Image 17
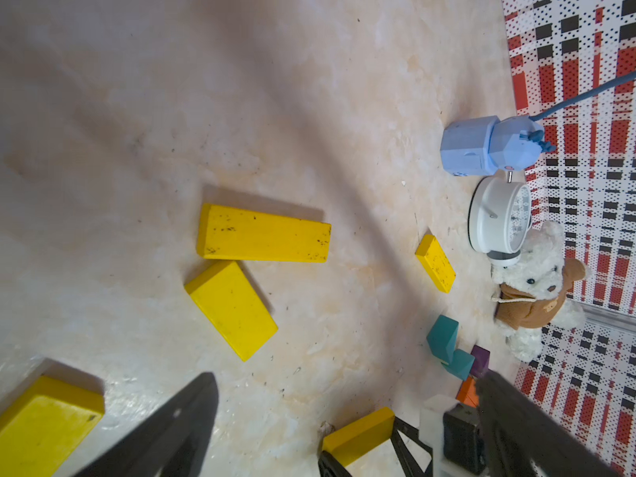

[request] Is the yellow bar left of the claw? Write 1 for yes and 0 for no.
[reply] 1
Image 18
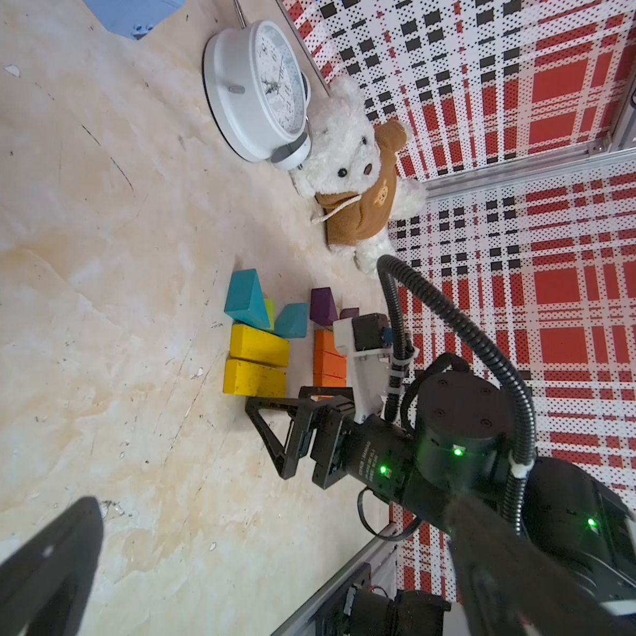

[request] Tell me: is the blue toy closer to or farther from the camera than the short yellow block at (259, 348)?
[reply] closer
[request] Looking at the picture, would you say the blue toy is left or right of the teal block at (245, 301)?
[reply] left
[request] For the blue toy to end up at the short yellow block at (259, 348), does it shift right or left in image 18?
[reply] right
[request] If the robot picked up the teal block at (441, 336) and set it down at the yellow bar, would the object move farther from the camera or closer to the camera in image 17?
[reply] closer
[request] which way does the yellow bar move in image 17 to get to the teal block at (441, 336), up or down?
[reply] down
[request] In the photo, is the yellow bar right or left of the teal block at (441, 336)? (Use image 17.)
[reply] left
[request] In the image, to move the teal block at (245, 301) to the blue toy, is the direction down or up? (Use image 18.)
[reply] up
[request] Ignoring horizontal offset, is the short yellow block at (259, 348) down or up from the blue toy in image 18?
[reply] down
